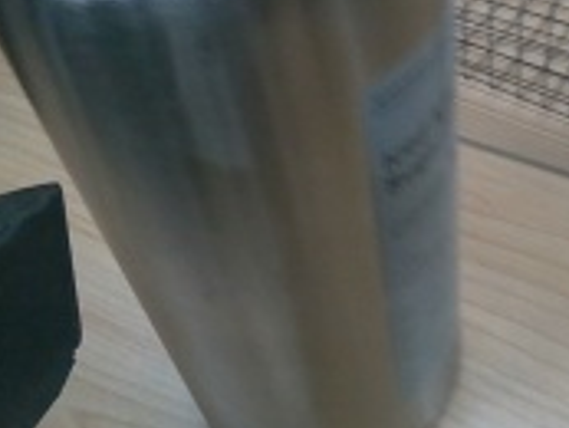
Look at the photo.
Compared with the spot at (481, 370), the spot at (534, 37) is farther from the lens by 100 millimeters.
Compared with the spot at (284, 245), the spot at (126, 307) is farther from the lens by 120 millimeters.
Compared with the spot at (412, 367), the spot at (481, 314) is farther from the lens by 48 millimeters.
The distance between the camera and the spot at (521, 126) comes out to 286 millimeters.
The real-world distance between the spot at (412, 367) and the spot at (481, 370) is approximately 46 millimeters.
The spot at (481, 314) and the spot at (126, 307) are 124 millimeters apart.
